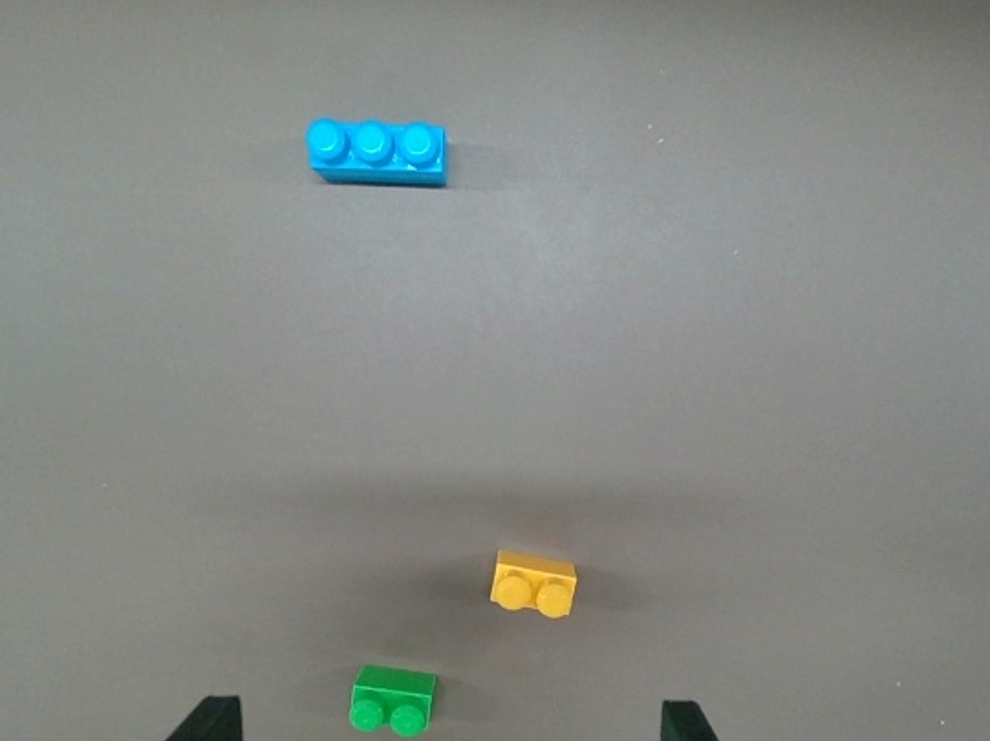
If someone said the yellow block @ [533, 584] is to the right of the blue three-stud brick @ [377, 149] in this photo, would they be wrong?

no

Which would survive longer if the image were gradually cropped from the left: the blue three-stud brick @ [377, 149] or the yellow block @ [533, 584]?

the yellow block

